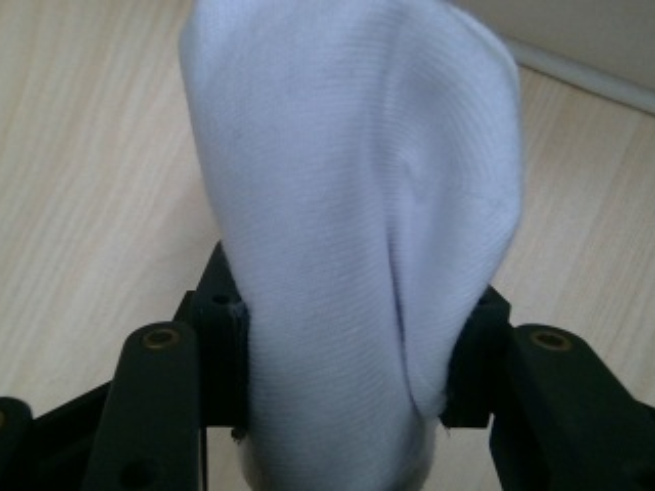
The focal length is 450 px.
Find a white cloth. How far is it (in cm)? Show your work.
Position in the image: (355, 93)
Opposite edges: (226, 245), (506, 245)
Size in the image = 506 - 226 = 280 px
Actual size ≈ 4.8 cm
Distance from the camera = focal length × actual size / size in the image = 450 × 4.8 / 280 = 7.7 cm
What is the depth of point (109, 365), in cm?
18.3
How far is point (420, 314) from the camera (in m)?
0.077
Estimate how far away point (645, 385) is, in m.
0.160
